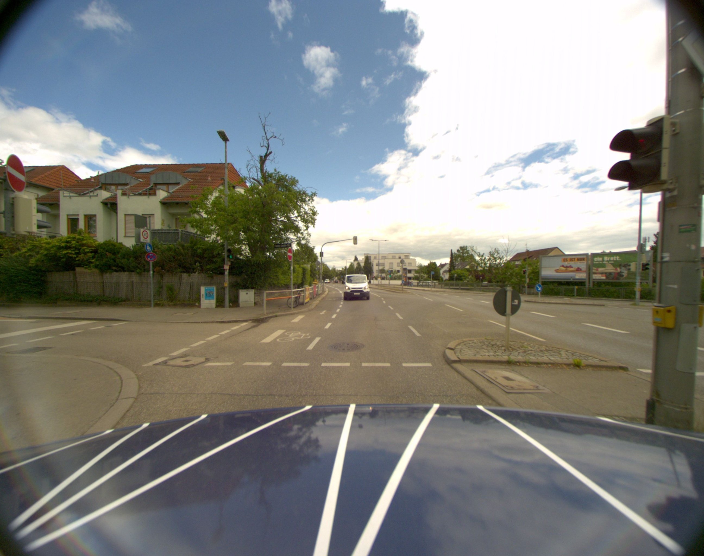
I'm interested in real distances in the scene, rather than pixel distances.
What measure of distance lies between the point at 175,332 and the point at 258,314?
3516mm

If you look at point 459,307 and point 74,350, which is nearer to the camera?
point 74,350

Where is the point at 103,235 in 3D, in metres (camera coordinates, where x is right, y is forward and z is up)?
(-15.72, 15.56, 2.83)

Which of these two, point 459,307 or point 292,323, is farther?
point 459,307

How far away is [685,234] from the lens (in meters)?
2.11

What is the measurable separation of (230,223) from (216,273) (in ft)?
12.6

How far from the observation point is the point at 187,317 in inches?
397

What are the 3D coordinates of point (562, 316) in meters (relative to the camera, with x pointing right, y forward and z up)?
(8.51, 10.07, -1.46)

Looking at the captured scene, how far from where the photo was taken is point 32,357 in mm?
5381

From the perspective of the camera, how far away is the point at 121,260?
11.7 metres

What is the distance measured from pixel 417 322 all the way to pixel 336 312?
495 cm

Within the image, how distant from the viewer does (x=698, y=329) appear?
7829 mm

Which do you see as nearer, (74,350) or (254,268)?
(74,350)

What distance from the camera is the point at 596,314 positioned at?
35.7 ft

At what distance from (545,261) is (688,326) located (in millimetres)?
21513

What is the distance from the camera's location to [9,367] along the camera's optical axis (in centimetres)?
472

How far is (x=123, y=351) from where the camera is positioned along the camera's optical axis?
5824 millimetres

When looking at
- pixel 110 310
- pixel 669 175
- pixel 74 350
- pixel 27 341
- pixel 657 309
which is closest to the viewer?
pixel 669 175

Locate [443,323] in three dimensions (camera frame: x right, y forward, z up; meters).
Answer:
(3.05, 8.37, -1.44)

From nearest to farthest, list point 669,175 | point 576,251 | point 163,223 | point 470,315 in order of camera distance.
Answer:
point 669,175 < point 470,315 < point 163,223 < point 576,251

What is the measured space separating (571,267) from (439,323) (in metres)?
26.5

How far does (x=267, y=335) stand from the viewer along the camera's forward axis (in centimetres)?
755

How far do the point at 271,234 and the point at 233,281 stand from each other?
3.16 m
